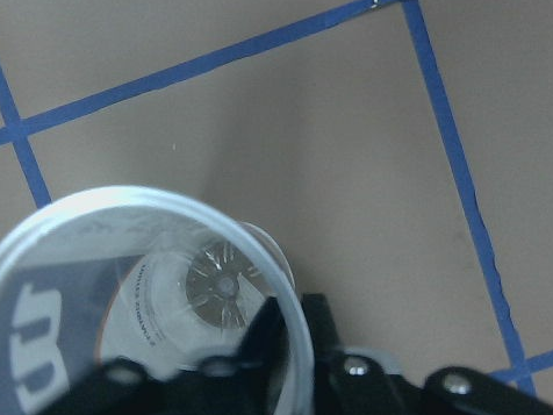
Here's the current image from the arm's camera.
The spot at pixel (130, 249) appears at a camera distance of 0.225 metres.
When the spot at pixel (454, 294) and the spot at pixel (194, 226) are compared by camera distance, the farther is the spot at pixel (454, 294).
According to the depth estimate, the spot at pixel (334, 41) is 0.318 metres from the camera.
